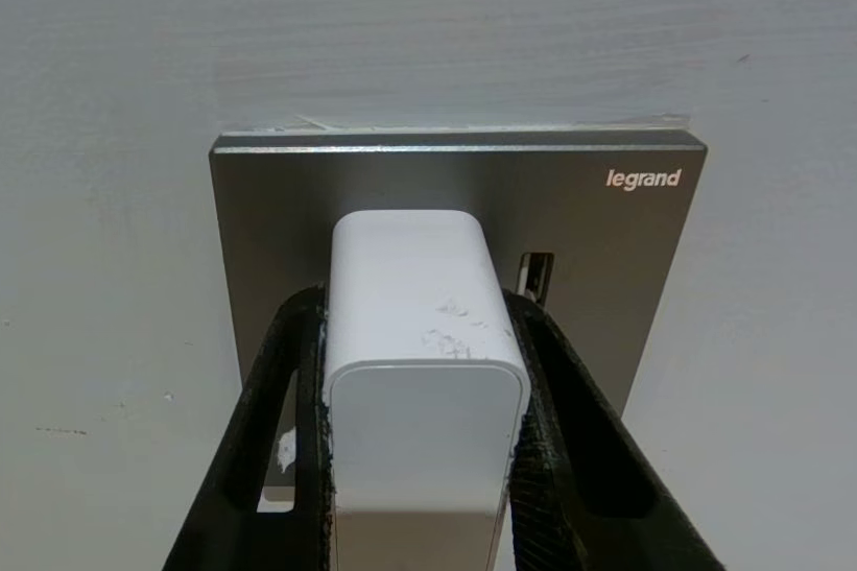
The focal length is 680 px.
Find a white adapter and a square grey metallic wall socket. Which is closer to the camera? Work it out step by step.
White adapter: pixel (423, 359), depth ≈ 9.5 cm
Square grey metallic wall socket: pixel (576, 195), depth ≈ 13.2 cm
Depths: 9.5 < 13.2
Closer: white adapter
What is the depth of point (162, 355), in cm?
16.8
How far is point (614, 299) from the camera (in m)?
0.15
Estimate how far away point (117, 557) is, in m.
0.21
